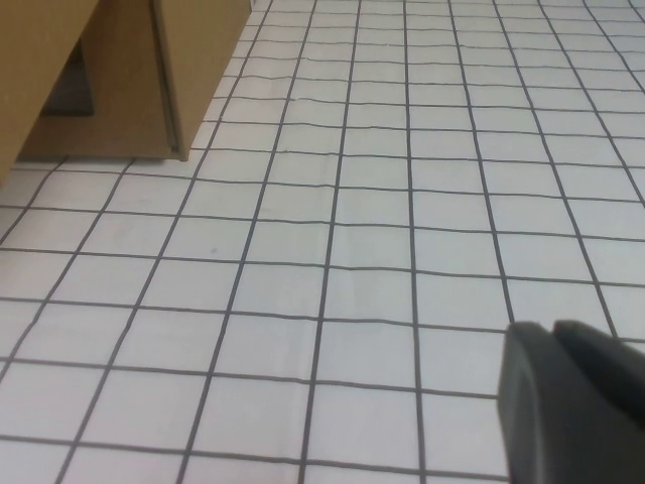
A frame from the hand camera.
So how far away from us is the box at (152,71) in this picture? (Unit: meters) From the viewpoint of this photo, the box at (152,71) is 0.377 meters away.
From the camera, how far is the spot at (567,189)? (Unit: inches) The spot at (567,189) appears at a camera distance of 14.8 inches.
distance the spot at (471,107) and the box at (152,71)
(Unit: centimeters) From the spot at (471,107) to the box at (152,71) it is 23.1 centimeters.
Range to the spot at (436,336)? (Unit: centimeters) In this image, the depth of the spot at (436,336) is roughly 29.1 centimeters.
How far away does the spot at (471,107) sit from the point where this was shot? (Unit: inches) The depth of the spot at (471,107) is 18.0 inches.
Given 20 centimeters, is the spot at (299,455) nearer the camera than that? No
